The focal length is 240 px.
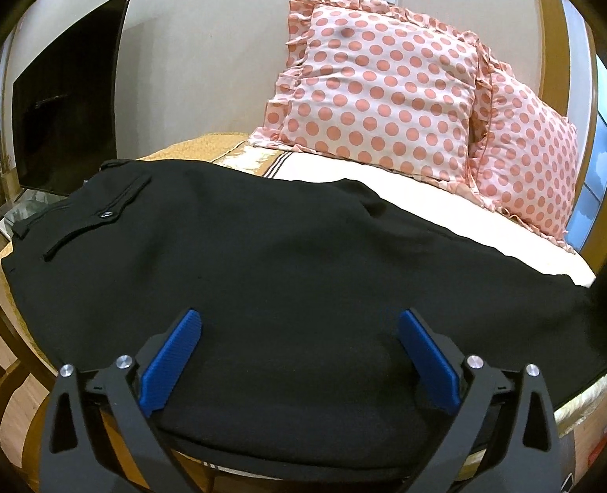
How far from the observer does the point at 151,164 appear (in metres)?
0.208

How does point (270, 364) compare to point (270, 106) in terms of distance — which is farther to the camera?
point (270, 106)

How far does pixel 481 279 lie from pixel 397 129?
0.358m

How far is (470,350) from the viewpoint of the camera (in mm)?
106

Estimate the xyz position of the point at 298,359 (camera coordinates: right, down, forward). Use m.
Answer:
(-0.002, 0.049, 0.097)

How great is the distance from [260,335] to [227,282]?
0.035 meters

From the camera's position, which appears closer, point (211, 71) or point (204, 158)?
point (204, 158)

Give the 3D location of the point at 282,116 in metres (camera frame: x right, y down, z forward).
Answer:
(-0.044, -0.281, 0.465)

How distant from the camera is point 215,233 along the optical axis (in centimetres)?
14.9

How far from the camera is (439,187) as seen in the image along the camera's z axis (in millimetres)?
423

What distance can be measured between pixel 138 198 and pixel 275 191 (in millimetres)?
118

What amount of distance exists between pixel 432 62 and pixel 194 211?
0.543 m

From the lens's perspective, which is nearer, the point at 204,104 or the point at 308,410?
the point at 308,410

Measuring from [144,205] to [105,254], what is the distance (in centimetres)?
5.7

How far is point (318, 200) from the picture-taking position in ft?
0.597

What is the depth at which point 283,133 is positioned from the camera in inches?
18.07

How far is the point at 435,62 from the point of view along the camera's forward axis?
13.51 inches

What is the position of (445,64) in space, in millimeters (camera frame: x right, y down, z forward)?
(309, -393, 341)

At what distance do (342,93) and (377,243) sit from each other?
1.224ft

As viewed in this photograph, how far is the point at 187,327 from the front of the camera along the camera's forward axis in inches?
3.51

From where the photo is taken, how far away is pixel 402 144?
0.409 meters

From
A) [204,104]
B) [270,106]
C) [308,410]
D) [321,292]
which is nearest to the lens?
[308,410]

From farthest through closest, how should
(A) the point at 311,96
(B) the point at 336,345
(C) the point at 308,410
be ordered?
(A) the point at 311,96 > (B) the point at 336,345 > (C) the point at 308,410
